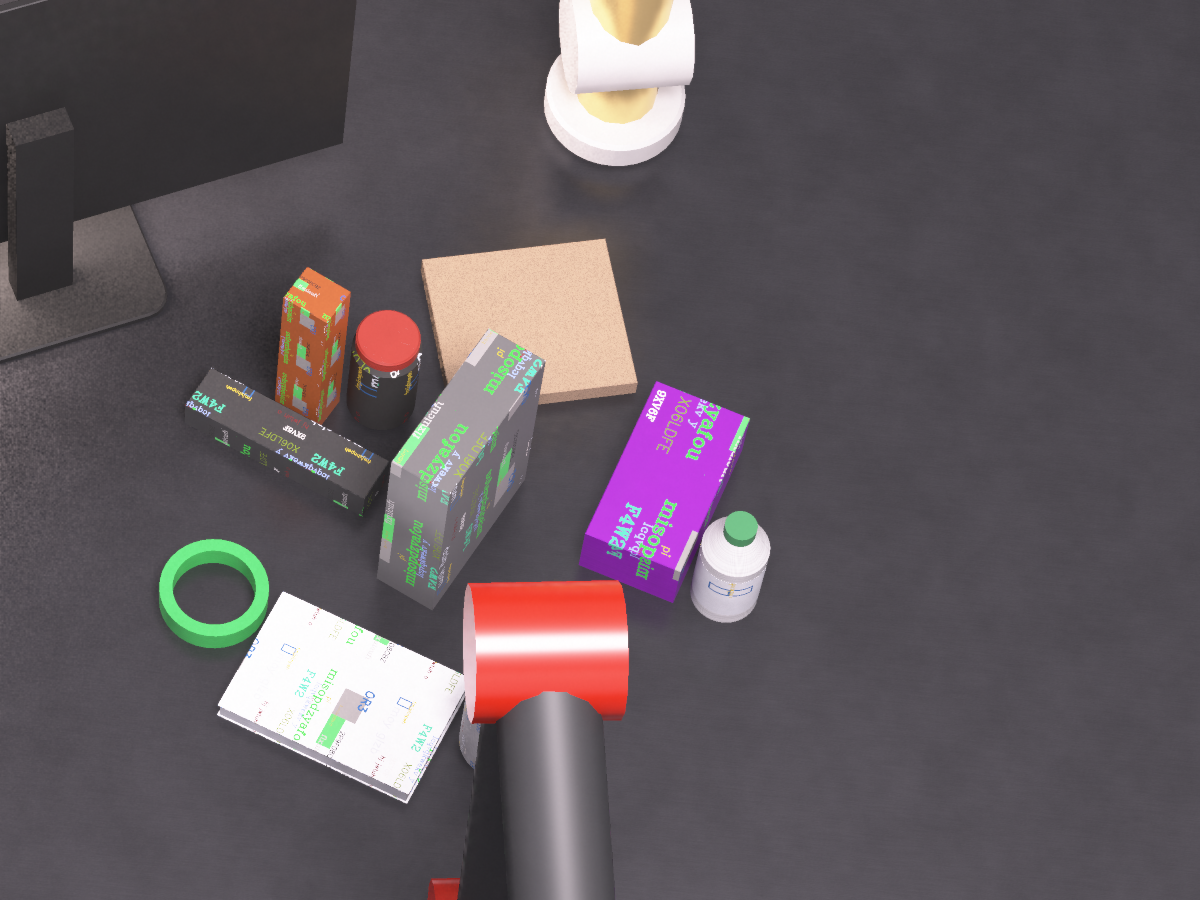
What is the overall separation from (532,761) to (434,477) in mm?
597

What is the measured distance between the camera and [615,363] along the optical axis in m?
4.629

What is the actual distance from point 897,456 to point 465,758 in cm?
52.8

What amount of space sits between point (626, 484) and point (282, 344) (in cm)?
34.1

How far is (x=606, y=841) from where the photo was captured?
12.409 ft

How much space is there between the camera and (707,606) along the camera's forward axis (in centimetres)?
451.3

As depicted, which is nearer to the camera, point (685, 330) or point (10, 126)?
point (10, 126)

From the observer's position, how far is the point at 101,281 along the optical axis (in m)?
4.630

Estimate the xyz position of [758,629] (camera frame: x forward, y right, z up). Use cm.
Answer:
(452.9, 14.6, -16.6)

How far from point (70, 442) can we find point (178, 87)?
13.97 inches

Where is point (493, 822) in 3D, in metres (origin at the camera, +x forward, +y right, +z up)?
(3.968, -0.086, -0.301)

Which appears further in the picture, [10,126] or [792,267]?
[792,267]

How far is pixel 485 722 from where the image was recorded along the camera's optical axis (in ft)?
12.492

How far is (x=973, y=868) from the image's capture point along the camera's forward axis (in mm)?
4432

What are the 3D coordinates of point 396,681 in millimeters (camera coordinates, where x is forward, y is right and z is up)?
(4444, -184, -210)

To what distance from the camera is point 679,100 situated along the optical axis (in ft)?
15.629

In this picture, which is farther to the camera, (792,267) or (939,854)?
(792,267)

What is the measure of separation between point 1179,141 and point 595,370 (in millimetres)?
657

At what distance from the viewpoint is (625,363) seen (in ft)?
15.190

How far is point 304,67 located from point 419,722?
61.2cm

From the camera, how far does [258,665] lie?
4438 mm
